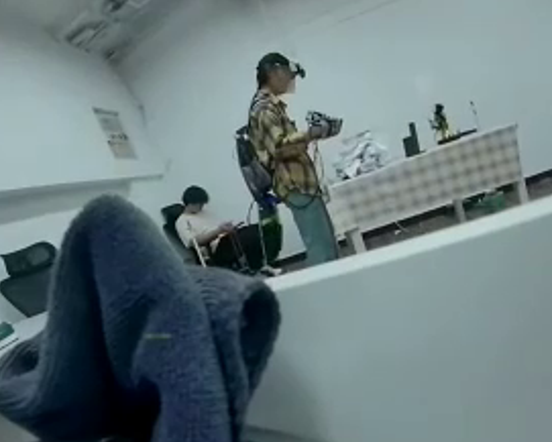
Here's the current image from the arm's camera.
Which object, the surface at (375, 62) or the surface at (62, 5), has more distance to the camera? surface at (375, 62)
Which object, the surface at (47, 214) or the surface at (125, 133), has more distance to the camera? surface at (125, 133)
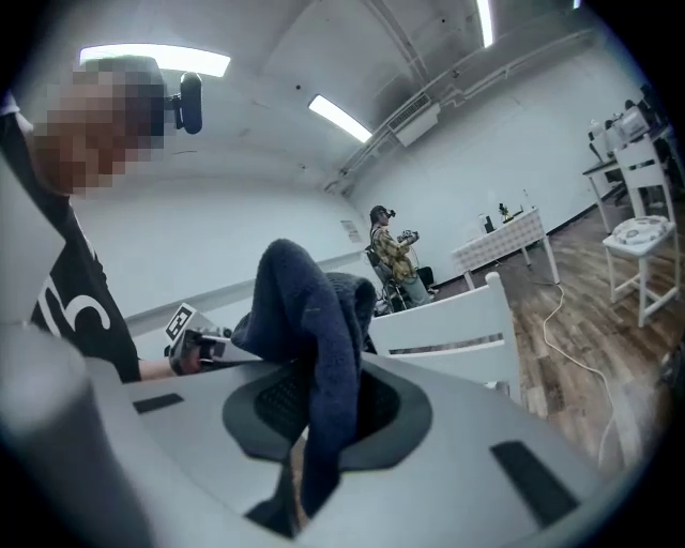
Which object, the surface at (326, 267) or the surface at (390, 255), has more distance to the camera? surface at (326, 267)
Which object, the surface at (258, 164) or the surface at (412, 217), has more distance to the camera? surface at (412, 217)
